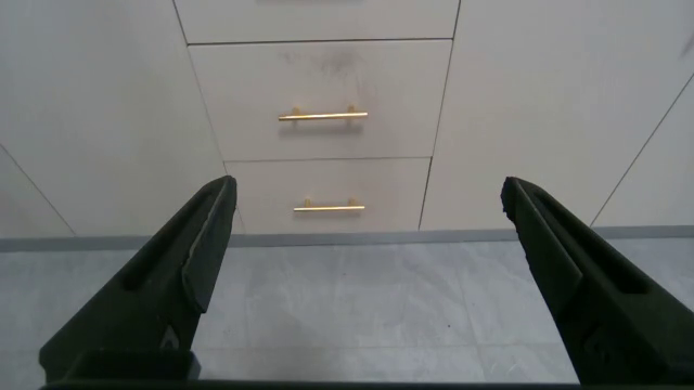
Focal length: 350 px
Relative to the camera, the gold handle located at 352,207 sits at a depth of 80.9 centimeters.
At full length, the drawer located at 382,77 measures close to 41.6 centimeters.
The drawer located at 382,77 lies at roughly 59.7 centimeters from the camera.
